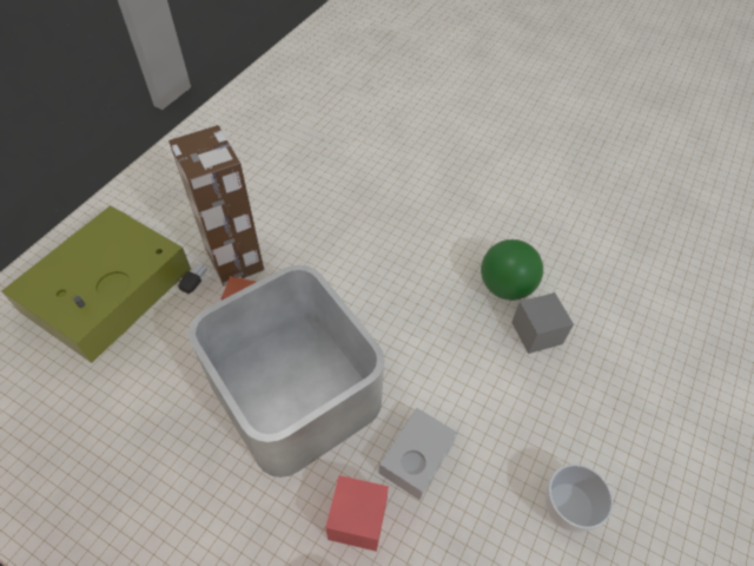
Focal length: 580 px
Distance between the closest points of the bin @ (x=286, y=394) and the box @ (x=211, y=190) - 0.07 m
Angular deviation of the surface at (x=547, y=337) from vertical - 1°
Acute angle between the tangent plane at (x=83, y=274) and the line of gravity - 90°
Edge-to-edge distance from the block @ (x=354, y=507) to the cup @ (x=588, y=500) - 0.13 m
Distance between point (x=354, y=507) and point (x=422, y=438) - 0.09 m
